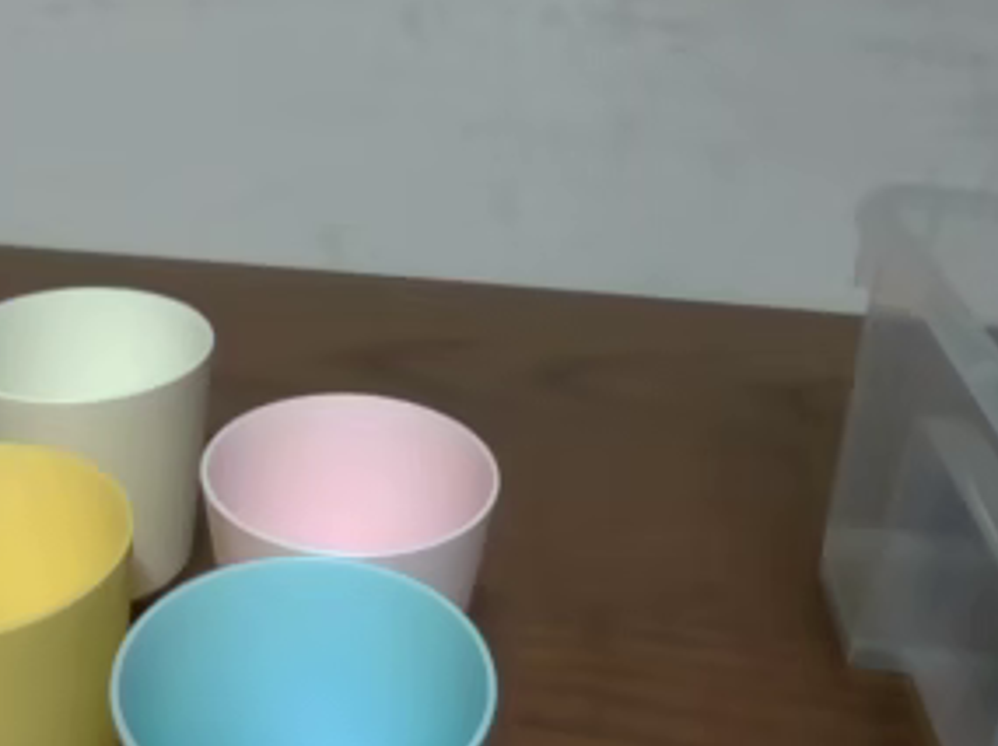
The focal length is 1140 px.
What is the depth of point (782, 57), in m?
0.549
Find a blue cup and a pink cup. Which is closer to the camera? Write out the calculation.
Blue cup: pixel (302, 674), depth ≈ 27.3 cm
Pink cup: pixel (341, 474), depth ≈ 33.5 cm
Compare the depths: 27.3 < 33.5
Closer: blue cup
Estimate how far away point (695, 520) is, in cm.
44.0
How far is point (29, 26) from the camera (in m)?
0.552
